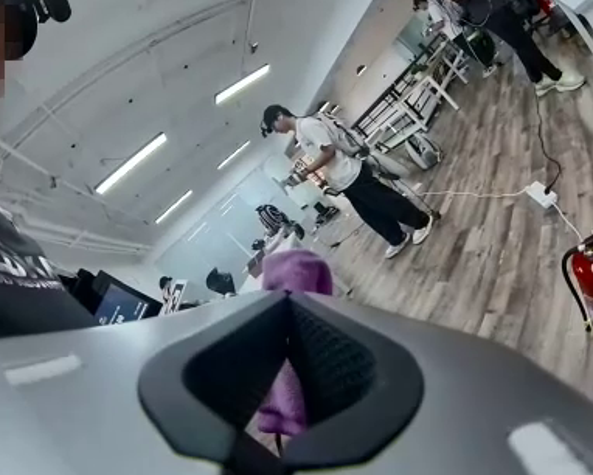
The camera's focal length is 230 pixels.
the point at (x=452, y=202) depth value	1.72 meters.
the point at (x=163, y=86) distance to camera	2.87 meters.
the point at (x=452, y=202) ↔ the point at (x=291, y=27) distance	4.47 meters.
